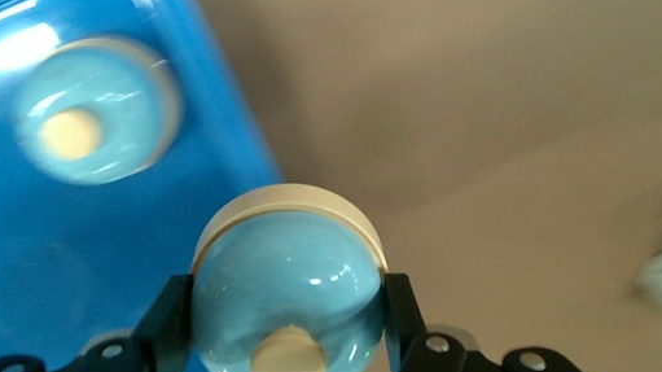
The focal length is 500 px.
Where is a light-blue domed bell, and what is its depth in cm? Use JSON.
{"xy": [288, 300], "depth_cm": 12.7}
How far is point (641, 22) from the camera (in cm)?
23.1
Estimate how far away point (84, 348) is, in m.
0.273
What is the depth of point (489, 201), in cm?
25.6
